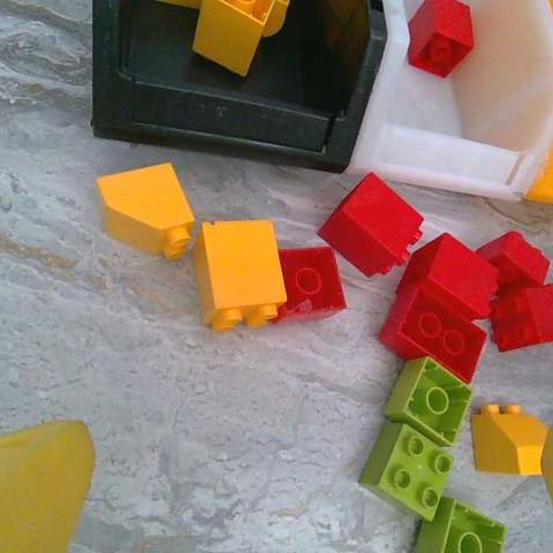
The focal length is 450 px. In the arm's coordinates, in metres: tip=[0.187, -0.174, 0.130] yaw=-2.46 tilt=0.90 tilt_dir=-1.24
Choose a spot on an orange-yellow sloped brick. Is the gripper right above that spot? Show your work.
Orange-yellow sloped brick: at (509, 438)
Spot straight below the gripper: (209, 452)
Gap right in the picture ≈ 0.141 m
Gap up in the picture ≈ 0.007 m
Picture right, in the arm's axes = (cos(yaw), sin(yaw)) = (cos(-2.46), sin(-2.46)) = (-0.777, -0.630)
Picture up, in the arm's axes = (-sin(yaw), cos(yaw)) = (0.630, -0.777)
Move = gap right × picture right + gap up × picture up = 0.141 × (-0.777, -0.630) + 0.007 × (0.630, -0.777) = (-0.105, -0.094) m
Goal = tip + move = (0.187, -0.174) + (-0.105, -0.094) = (0.082, -0.268) m
Length of the move = √((-0.105)² + (-0.094)²) = 0.141 m
Lined up (within 0.02 m)? 0.141 ≥ 0.02, so no
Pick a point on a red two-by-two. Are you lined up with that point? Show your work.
Red two-by-two: at (311, 282)
Spot straight below the gripper: (209, 452)
Gap right in the picture ≈ 0.038 m
Gap up in the picture ≈ 0.075 m
Picture right, in the arm's axes = (cos(yaw), sin(yaw)) = (cos(-2.46), sin(-2.46)) = (-0.777, -0.630)
Picture up, in the arm's axes = (-sin(yaw), cos(yaw)) = (0.630, -0.777)
Move = gap right × picture right + gap up × picture up = 0.038 × (-0.777, -0.630) + 0.075 × (0.630, -0.777) = (0.018, -0.082) m
Goal = tip + move = (0.187, -0.174) + (0.018, -0.082) = (0.205, -0.256) m
Length of the move = √(0.018² + (-0.082)²) = 0.084 m
Lined up (within 0.02 m)? 0.084 ≥ 0.02, so no
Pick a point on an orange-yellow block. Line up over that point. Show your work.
Orange-yellow block: at (239, 273)
Spot straight below the gripper: (209, 452)
Gap right in the picture ≈ 0.000 m
Gap up in the picture ≈ 0.070 m
Picture right, in the arm's axes = (cos(yaw), sin(yaw)) = (cos(-2.46), sin(-2.46)) = (-0.777, -0.630)
Picture up, in the arm's axes = (-sin(yaw), cos(yaw)) = (0.630, -0.777)
Move = gap right × picture right + gap up × picture up = 0.000 × (-0.777, -0.630) + 0.070 × (0.630, -0.777) = (0.044, -0.054) m
Goal = tip + move = (0.187, -0.174) + (0.044, -0.054) = (0.231, -0.228) m
Length of the move = √(0.044² + (-0.054)²) = 0.070 m
Lined up to begin with (within 0.02 m)? 0.070 ≥ 0.02, so no
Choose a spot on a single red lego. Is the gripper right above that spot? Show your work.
Single red lego: at (440, 35)
Spot straight below the gripper: (209, 452)
Gap right in the picture ≈ 0.121 m
Gap up in the picture ≈ 0.255 m
Picture right, in the arm's axes = (cos(yaw), sin(yaw)) = (cos(-2.46), sin(-2.46)) = (-0.777, -0.630)
Picture up, in the arm's axes = (-sin(yaw), cos(yaw)) = (0.630, -0.777)
Move = gap right × picture right + gap up × picture up = 0.121 × (-0.777, -0.630) + 0.255 × (0.630, -0.777) = (0.067, -0.274) m
Goal = tip + move = (0.187, -0.174) + (0.067, -0.274) = (0.254, -0.448) m
Length of the move = √(0.067² + (-0.274)²) = 0.282 m
Lined up (within 0.02 m)? 0.282 ≥ 0.02, so no
